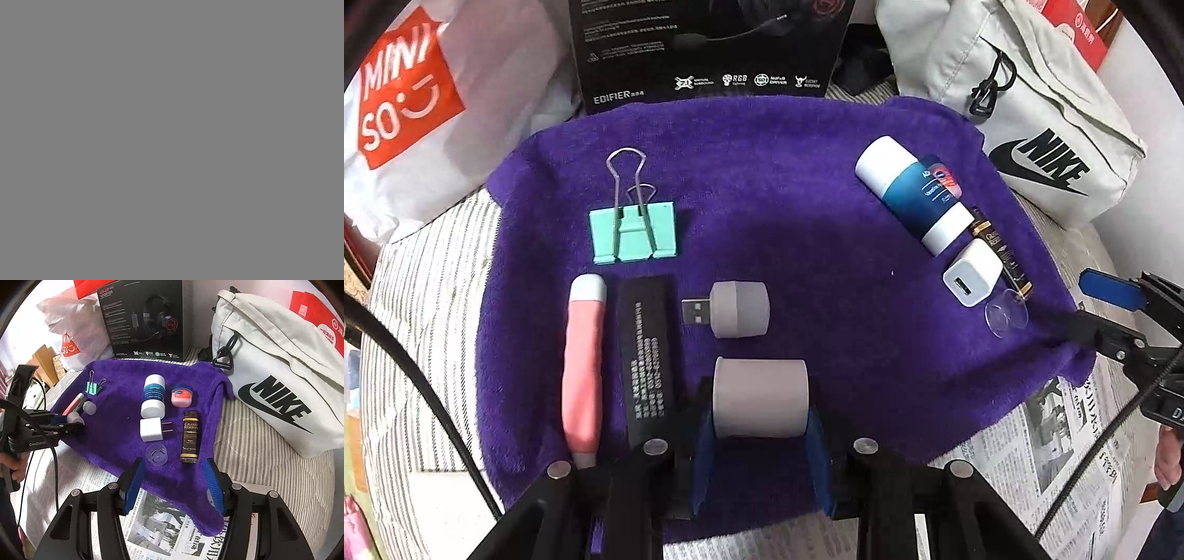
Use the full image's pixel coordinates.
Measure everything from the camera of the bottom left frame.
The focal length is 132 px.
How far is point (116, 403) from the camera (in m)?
0.23
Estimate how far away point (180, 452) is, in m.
0.18
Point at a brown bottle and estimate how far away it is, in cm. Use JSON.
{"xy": [190, 439], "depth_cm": 17.7}
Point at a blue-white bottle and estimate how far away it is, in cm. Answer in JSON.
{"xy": [153, 396], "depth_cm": 18.8}
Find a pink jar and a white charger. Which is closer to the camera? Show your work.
Pink jar: pixel (182, 395), depth ≈ 20.7 cm
White charger: pixel (151, 430), depth ≈ 17.0 cm
Depths: 17.0 < 20.7
Closer to the camera: white charger
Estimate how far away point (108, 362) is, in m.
0.27
